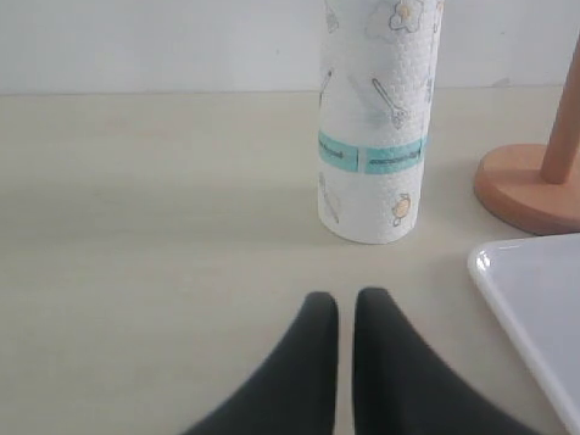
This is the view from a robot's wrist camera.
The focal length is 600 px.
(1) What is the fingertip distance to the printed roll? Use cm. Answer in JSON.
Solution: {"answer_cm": 28.4}
